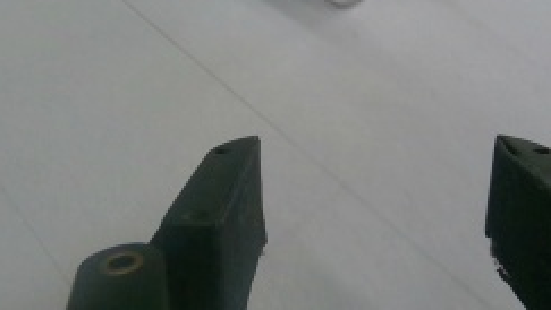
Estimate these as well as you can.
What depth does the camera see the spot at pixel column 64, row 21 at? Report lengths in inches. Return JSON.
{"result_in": 10.1}
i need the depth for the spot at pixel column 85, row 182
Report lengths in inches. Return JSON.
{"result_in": 7.8}
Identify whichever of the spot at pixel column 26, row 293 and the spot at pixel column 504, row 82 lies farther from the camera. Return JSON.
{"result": "spot at pixel column 504, row 82"}
